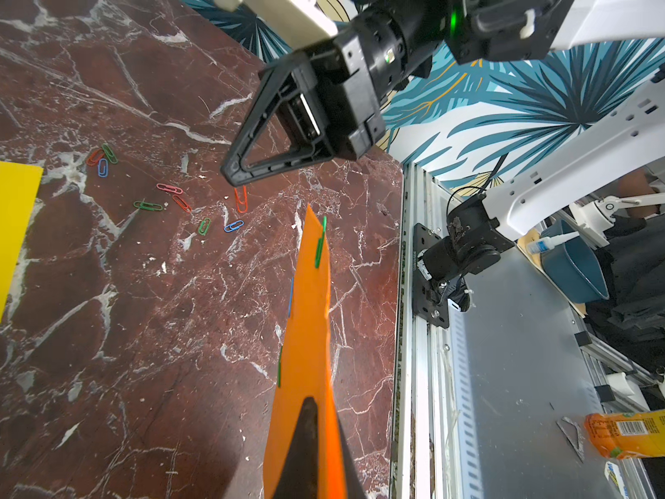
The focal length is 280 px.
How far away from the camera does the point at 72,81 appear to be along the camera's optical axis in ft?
1.081

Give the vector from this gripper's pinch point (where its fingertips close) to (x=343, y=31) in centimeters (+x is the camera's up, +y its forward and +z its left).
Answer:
(17.2, 7.3, -1.2)

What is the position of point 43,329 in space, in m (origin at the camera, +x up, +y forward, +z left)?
(-0.061, 0.213, 0.235)

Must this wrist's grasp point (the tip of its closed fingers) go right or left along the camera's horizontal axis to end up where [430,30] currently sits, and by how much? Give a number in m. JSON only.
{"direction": "right", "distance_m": 0.080}

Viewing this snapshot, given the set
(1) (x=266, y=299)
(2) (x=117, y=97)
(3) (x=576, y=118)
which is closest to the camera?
(1) (x=266, y=299)

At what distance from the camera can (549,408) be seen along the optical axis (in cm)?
51.6

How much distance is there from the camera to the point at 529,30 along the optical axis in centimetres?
20.2

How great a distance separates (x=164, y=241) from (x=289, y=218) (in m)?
0.169

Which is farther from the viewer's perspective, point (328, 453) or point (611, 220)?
point (611, 220)

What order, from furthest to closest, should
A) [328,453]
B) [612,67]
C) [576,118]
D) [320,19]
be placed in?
[576,118]
[612,67]
[320,19]
[328,453]

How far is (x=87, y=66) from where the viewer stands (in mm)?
351

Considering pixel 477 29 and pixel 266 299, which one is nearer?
pixel 477 29

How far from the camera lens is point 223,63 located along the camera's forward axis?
1.678 ft

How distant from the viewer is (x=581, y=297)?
76.7 cm

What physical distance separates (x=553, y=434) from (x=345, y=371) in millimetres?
410

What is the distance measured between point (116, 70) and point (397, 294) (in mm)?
515

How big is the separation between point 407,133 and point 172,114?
19.97 inches

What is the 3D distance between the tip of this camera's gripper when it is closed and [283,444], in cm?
6.1

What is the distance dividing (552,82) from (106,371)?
2.668 ft

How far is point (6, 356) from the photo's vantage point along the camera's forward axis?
0.195 metres

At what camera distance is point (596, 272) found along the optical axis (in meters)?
0.840

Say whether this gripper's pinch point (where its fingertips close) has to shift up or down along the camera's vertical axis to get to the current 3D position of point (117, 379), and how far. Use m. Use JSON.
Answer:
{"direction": "down", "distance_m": 0.052}

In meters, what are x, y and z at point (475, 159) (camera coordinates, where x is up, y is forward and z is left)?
(0.204, 0.701, -0.345)

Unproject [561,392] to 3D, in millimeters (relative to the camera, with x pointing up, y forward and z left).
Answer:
(-255, 558, -433)

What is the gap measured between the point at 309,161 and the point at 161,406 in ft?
0.750

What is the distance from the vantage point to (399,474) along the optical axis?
0.318 m

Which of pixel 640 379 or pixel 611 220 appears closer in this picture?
pixel 640 379
